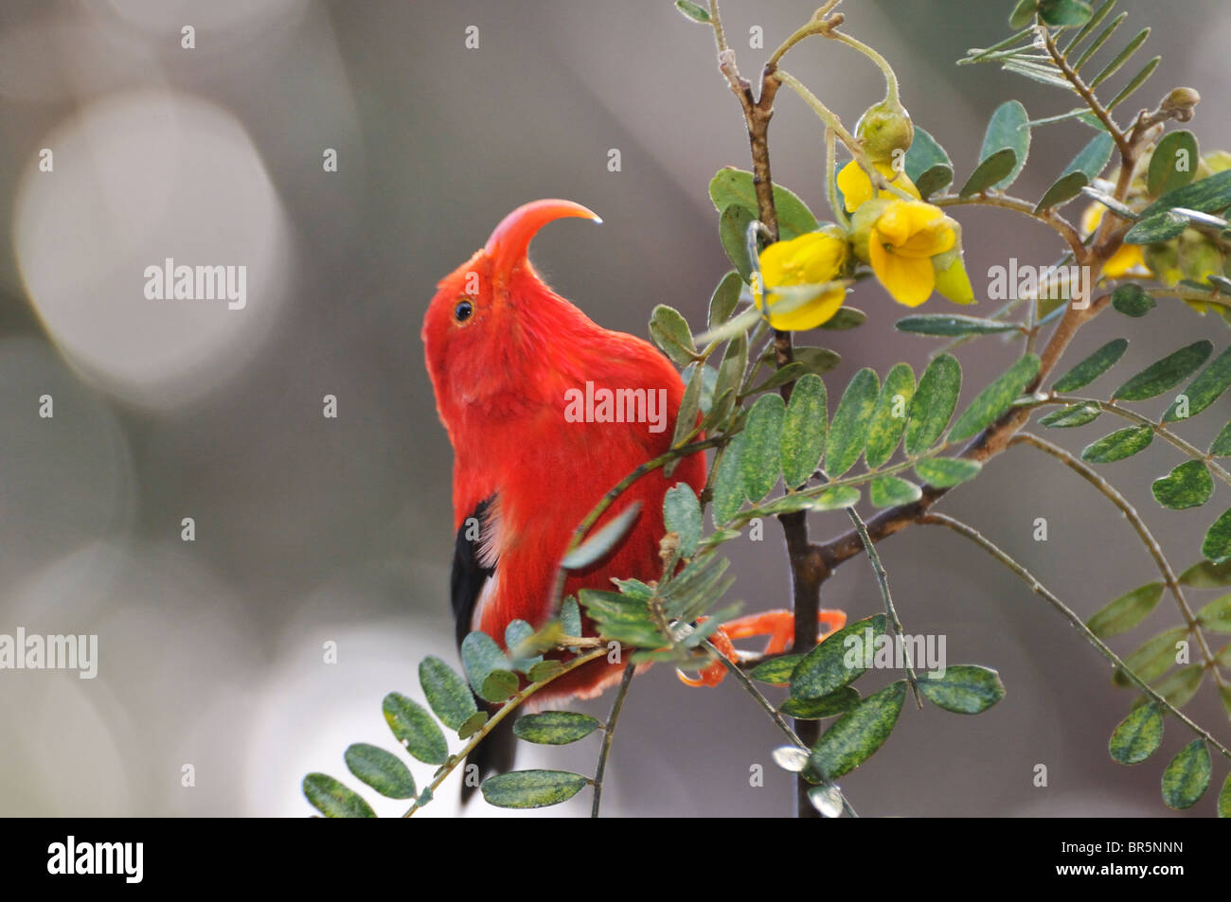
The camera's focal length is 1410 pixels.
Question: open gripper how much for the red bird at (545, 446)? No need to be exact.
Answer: The red bird at (545, 446) is roughly 4 cm across.

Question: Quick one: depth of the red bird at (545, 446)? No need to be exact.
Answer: The red bird at (545, 446) has a depth from the camera of 26 cm.

